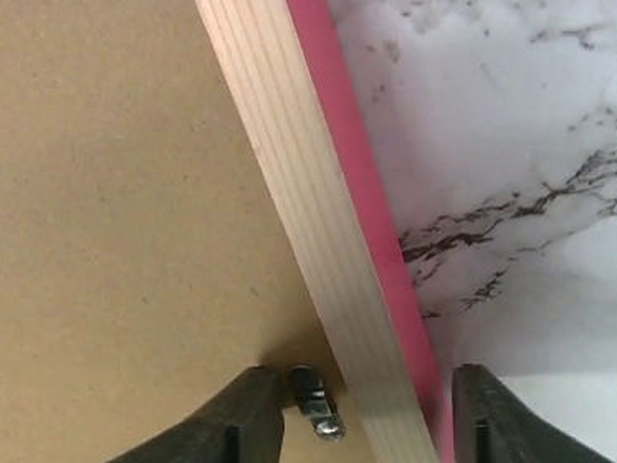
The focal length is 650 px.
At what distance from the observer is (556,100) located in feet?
0.383

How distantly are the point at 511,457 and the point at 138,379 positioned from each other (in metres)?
0.107

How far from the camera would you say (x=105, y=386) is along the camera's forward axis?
16.8 centimetres

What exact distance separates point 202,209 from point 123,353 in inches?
1.85

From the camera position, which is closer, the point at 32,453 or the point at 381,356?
the point at 381,356

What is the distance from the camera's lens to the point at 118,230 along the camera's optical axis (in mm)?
147

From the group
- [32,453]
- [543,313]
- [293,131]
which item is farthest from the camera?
[32,453]

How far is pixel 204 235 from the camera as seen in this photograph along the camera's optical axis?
14.2 cm

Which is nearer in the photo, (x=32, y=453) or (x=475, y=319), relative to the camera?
(x=475, y=319)

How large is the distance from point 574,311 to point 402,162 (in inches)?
1.95

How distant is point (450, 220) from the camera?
0.133 meters

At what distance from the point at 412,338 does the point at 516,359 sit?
0.089 ft

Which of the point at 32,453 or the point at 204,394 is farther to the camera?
the point at 32,453

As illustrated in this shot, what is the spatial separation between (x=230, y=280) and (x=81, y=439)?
0.237 ft

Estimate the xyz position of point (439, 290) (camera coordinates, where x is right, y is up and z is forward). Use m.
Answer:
(0.029, -0.013, 0.141)

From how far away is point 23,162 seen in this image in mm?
146

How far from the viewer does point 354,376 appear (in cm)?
13.4

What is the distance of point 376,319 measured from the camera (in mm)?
127

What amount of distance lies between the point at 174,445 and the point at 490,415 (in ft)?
0.165

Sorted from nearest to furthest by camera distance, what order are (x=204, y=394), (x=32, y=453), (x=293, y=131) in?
(x=293, y=131), (x=204, y=394), (x=32, y=453)

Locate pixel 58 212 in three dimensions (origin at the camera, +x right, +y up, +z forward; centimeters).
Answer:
(-5.3, 0.4, 14.9)

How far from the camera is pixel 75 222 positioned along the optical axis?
0.149 m

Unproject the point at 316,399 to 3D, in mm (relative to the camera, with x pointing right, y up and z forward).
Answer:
(2, -39, 151)
